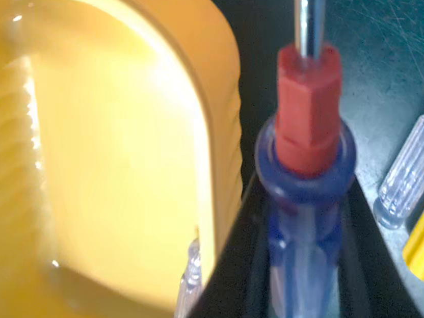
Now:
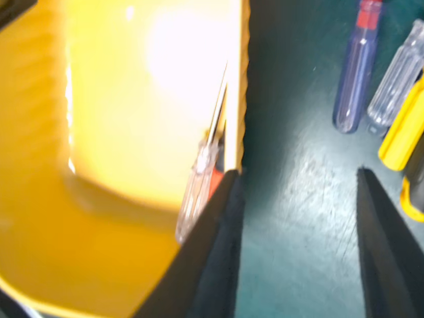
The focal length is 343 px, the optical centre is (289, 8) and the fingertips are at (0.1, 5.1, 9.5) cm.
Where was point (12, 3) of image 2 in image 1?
out of view
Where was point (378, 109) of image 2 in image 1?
[394, 195]
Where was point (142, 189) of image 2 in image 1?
[135, 285]
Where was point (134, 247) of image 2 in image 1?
out of view
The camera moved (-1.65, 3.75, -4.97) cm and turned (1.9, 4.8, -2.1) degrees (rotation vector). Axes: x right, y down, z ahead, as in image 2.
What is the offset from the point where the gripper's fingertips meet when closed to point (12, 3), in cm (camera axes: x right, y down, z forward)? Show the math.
In image 1: out of view, so can't triangulate
Estimated depth ~ 20.0 cm
Right of the camera = (x - centre x) * depth / focal length = (12 - 289) * 20.0 / 343 = -16.2 cm
Down from the camera = (y - centre y) * depth / focal length = (3 - 8) * 20.0 / 343 = -0.3 cm
Offset = (right, down, depth) - fingertips = (-16.2, -0.3, 20.0) - (0.1, 5.1, 9.5) = (-16.3, -5.4, 10.5) cm
Between the fingers? no
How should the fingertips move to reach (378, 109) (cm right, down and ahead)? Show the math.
In image 1: (394, 195)
Lens distortion: small
With the camera's turn undone = (394, 195) rotated by (-1.9, -4.8, 2.1) degrees = (358, 209)
Parallax in y = 209 - 109 = 100 px
Pixels from centre = 209 - 8 = 201 px
Depth = (focal length * move down - pixels from centre * move ahead) / parallax = (343 * 3.75 - 201 * (-4.97)) / 100 = (1286.25 - (-998.97)) / 100 = 2285.22 / 100 = 22.9 cm
Right of the camera ~ 6.0 cm
Down from the camera ~ 6.3 cm
Offset = (right, down, depth) - fingertips = (6.0, 6.3, 22.9) - (0.1, 5.1, 9.5) = (5.9, 1.2, 13.4) cm
Between the fingers? no
